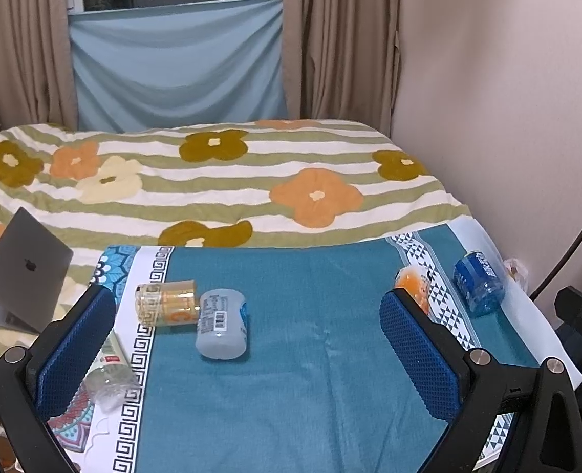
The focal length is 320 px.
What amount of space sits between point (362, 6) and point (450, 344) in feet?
5.044

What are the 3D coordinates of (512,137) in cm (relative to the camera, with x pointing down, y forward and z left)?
(-27.9, 77.9, -71.0)

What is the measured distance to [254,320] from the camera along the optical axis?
1.361 ft

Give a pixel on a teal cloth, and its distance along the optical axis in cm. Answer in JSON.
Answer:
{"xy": [303, 397], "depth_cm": 33.7}

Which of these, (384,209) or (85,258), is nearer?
(85,258)

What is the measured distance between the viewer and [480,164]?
94.1cm

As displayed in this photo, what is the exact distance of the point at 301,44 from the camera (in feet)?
3.878

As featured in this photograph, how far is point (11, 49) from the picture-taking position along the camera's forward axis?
2.704 ft

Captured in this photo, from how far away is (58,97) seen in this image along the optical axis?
3.654ft

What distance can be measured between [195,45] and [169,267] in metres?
1.231

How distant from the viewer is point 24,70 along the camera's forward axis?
0.930 meters

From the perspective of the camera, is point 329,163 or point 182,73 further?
point 182,73

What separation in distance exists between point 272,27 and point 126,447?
1.575m

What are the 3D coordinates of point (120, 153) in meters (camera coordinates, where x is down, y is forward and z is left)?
(-0.304, 1.035, 0.636)

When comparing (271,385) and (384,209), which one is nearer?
(271,385)

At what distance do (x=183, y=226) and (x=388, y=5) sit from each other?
4.386ft

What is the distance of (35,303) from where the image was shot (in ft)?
1.751

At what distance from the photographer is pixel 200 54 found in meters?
1.266
